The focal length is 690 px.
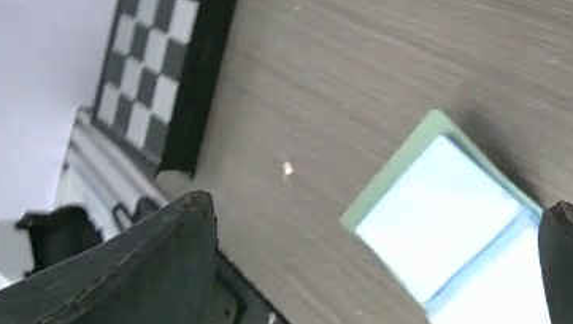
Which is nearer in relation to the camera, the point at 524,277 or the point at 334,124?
the point at 524,277

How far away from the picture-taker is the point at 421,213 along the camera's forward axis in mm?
396

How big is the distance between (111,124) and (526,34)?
456mm

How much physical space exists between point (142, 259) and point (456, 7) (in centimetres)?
35.2

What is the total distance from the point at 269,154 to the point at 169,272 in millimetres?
446

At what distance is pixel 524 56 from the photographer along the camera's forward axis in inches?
14.76

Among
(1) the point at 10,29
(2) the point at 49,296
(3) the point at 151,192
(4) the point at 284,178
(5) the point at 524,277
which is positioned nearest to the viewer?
(2) the point at 49,296

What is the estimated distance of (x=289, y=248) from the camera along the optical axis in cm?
53.6

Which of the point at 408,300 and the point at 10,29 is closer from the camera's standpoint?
the point at 408,300

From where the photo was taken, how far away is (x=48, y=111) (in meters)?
0.837

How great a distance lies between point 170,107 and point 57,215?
12.7cm

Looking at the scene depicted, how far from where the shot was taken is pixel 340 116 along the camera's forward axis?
19.58 inches

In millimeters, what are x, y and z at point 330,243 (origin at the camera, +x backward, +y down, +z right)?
(-499, 59, 34)

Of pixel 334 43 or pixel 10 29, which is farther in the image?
pixel 10 29

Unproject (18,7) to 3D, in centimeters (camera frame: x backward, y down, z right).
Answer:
(-76.3, -16.4, -27.8)

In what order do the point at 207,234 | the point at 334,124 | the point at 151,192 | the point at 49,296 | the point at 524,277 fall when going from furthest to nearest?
the point at 151,192 → the point at 334,124 → the point at 524,277 → the point at 207,234 → the point at 49,296

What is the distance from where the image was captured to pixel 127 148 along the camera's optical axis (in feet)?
2.229

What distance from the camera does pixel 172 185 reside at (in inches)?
26.98

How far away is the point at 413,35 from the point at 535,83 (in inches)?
4.02

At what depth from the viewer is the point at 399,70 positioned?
17.83 inches

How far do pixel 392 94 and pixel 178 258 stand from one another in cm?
35.0

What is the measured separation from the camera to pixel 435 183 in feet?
1.259

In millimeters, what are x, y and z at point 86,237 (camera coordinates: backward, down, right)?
(-574, 59, -154)
